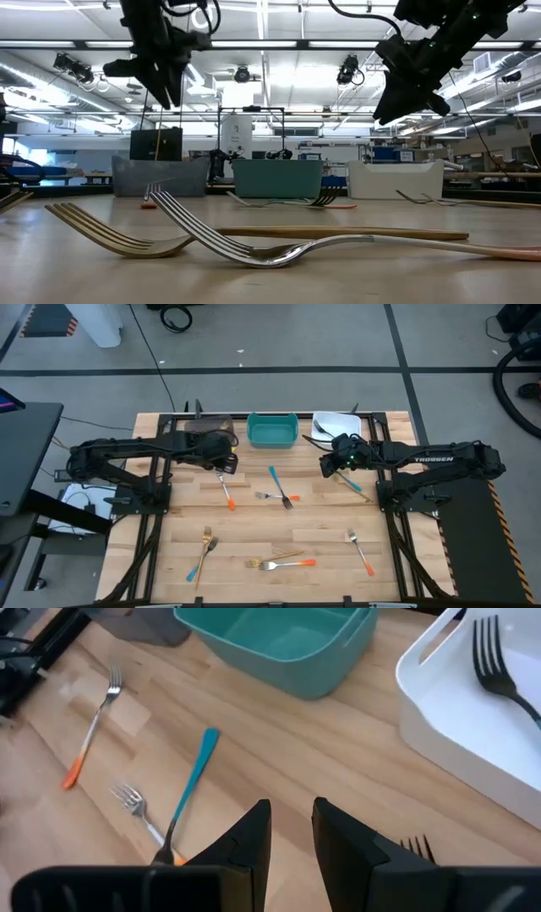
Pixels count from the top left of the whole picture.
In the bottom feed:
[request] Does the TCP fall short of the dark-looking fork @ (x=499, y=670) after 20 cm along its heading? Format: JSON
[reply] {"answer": false}
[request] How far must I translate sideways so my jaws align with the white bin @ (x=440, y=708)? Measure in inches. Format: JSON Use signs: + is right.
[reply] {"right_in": 5.6}
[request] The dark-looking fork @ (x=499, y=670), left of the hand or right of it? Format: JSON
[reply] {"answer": "right"}
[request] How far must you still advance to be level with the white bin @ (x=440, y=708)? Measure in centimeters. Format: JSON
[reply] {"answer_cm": 14.5}
